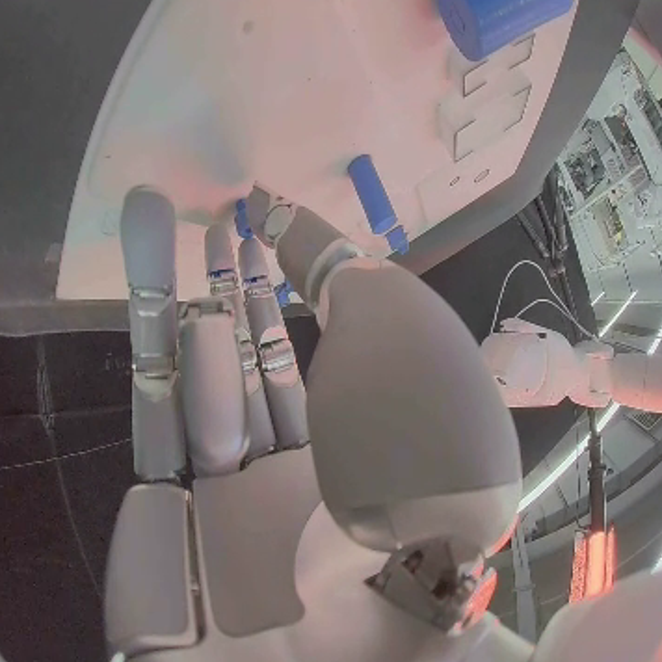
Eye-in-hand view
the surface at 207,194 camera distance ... 12.8 cm.
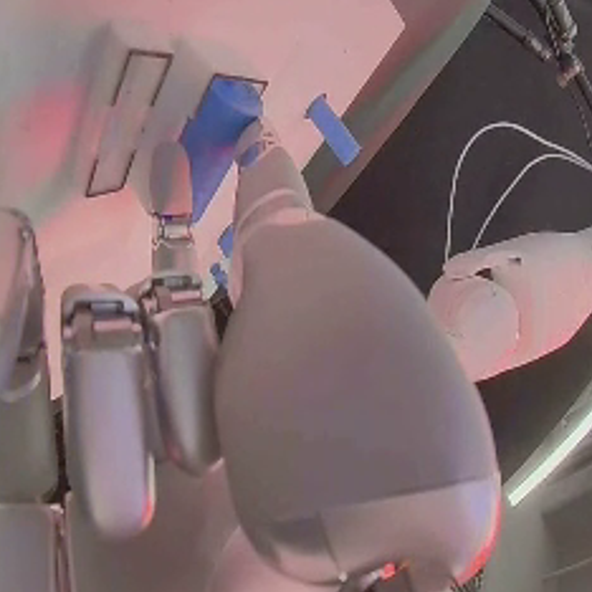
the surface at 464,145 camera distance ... 64.1 cm.
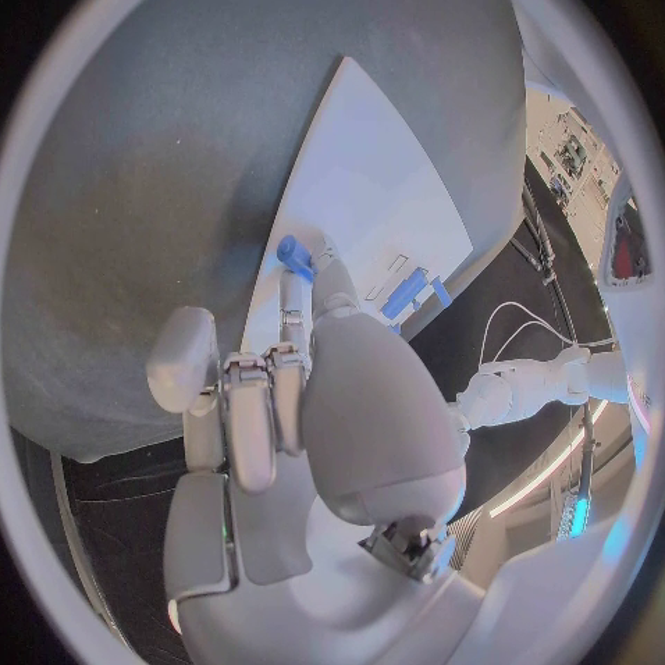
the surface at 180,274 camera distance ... 8.2 cm.
